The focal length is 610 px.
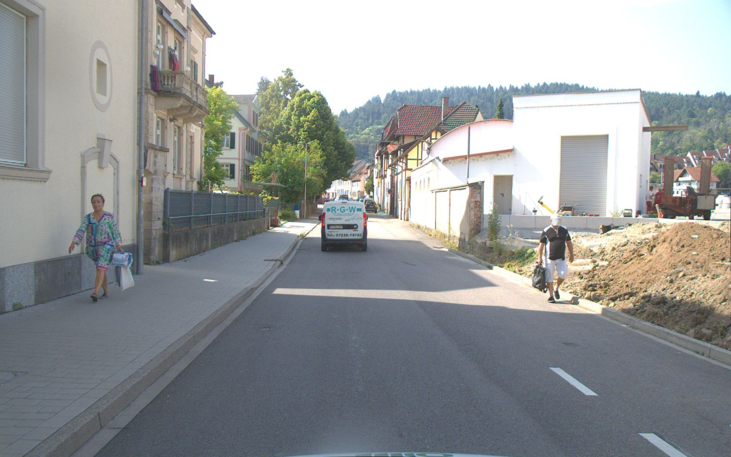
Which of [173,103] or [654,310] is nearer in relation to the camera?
[654,310]

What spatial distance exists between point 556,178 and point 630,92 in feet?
17.1

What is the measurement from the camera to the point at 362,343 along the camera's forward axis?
7668mm

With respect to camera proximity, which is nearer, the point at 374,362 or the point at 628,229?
the point at 374,362

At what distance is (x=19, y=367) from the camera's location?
573 centimetres

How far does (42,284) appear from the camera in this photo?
9.23 meters

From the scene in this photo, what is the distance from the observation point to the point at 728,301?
8.96 meters

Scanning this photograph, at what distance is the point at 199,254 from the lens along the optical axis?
18932 millimetres

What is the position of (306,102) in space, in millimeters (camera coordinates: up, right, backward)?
(13130, -7336, -69066)

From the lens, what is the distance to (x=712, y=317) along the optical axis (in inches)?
353

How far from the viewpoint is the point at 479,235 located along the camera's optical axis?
23.3 metres

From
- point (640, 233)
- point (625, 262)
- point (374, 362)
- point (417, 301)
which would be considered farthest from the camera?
point (640, 233)

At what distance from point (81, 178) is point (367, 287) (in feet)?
19.8

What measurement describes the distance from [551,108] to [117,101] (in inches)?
955

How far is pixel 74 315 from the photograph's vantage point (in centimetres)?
840

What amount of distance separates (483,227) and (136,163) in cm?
1395

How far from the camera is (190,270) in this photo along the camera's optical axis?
14.9 meters

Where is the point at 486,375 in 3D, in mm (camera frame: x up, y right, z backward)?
(-1453, 1158, -6212)

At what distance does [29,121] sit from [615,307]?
10066 mm

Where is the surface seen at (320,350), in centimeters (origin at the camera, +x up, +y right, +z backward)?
(-142, -61, -726)

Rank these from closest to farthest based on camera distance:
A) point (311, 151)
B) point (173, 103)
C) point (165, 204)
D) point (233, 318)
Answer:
1. point (233, 318)
2. point (165, 204)
3. point (173, 103)
4. point (311, 151)

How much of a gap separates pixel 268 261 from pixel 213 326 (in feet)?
33.4

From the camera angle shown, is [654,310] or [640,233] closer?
[654,310]
